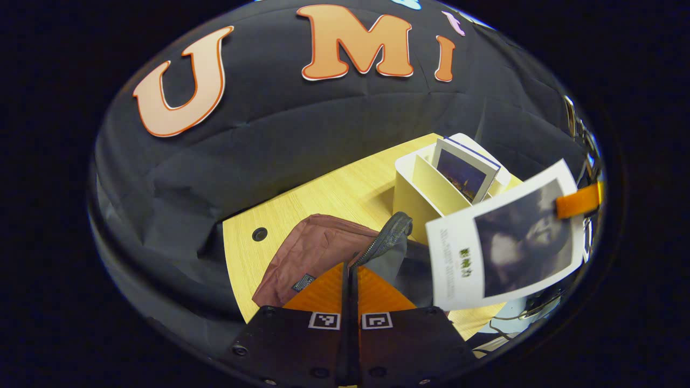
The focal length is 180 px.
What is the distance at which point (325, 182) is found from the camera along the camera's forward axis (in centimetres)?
63.3

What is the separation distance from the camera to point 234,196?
487 millimetres

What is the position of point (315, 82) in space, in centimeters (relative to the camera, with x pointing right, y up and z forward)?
(-6.9, 31.6, 32.4)

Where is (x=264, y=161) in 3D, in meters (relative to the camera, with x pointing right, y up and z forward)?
(-0.227, 0.118, 0.446)

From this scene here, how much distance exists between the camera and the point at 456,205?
33.7cm

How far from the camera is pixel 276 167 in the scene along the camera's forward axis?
19.19 inches

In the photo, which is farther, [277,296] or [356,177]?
[356,177]

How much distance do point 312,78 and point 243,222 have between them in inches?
22.22

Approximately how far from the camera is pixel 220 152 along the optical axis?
1.125ft

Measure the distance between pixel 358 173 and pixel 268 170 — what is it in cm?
32.8

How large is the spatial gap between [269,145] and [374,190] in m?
0.370

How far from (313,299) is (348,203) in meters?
0.475

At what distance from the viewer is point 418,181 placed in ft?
1.421

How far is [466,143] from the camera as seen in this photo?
0.450m

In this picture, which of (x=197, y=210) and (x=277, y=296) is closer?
(x=277, y=296)

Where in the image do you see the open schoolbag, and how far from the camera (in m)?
(313,251), 0.341 m

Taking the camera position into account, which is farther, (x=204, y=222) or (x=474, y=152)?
(x=204, y=222)

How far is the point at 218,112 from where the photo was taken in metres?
0.259
